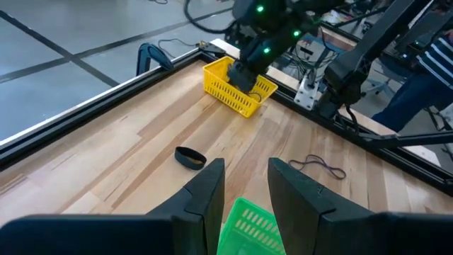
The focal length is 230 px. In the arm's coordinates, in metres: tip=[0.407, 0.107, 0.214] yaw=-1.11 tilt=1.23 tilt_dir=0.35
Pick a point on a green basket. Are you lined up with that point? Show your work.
Green basket: at (250, 237)
Spot straight below the gripper: below the image
Error right in the image ≈ 0.086 m
Error up in the image ≈ 0.071 m
Image right, in the arm's axes = (cos(yaw), sin(yaw)) = (cos(-1.11), sin(-1.11)) = (0.445, -0.896)
Image up, in the arm's axes = (-sin(yaw), cos(yaw)) = (0.896, 0.445)
Move = error right × image right + error up × image up = 0.086 × (0.445, -0.896) + 0.071 × (0.896, 0.445) = (0.102, -0.045) m
Goal = tip + move = (0.407, 0.107) + (0.102, -0.045) = (0.509, 0.062) m
Distance to move = √(0.102² + (-0.045)²) = 0.111 m
Lined up (within 0.02 m)? 0.111 ≥ 0.02, so no
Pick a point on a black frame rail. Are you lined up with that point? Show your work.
Black frame rail: at (21, 147)
Spot straight below the gripper: below the image
Error right in the image ≈ -0.231 m
Error up in the image ≈ 0.137 m
Image right, in the arm's axes = (cos(yaw), sin(yaw)) = (cos(-1.11), sin(-1.11)) = (0.445, -0.896)
Image up, in the arm's axes = (-sin(yaw), cos(yaw)) = (0.896, 0.445)
Move = error right × image right + error up × image up = -0.231 × (0.445, -0.896) + 0.137 × (0.896, 0.445) = (0.020, 0.268) m
Goal = tip + move = (0.407, 0.107) + (0.020, 0.268) = (0.427, 0.375) m
Distance to move = √(0.020² + 0.268²) = 0.269 m
Lined up (within 0.02 m)? 0.269 ≥ 0.02, so no
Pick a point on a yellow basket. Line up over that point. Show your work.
Yellow basket: at (244, 103)
Spot straight below the gripper: below the image
Error right in the image ≈ 0.078 m
Error up in the image ≈ 0.339 m
Image right, in the arm's axes = (cos(yaw), sin(yaw)) = (cos(-1.11), sin(-1.11)) = (0.445, -0.896)
Image up, in the arm's axes = (-sin(yaw), cos(yaw)) = (0.896, 0.445)
Move = error right × image right + error up × image up = 0.078 × (0.445, -0.896) + 0.339 × (0.896, 0.445) = (0.338, 0.081) m
Goal = tip + move = (0.407, 0.107) + (0.338, 0.081) = (0.745, 0.188) m
Distance to move = √(0.338² + 0.081²) = 0.348 m
Already lined up (within 0.02 m)? 0.348 ≥ 0.02, so no
